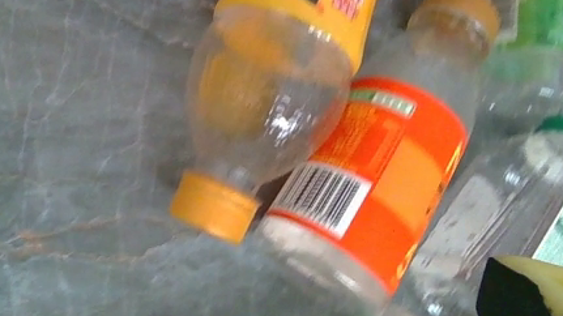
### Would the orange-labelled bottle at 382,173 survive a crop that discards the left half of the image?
yes

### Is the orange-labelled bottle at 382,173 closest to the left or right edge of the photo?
right

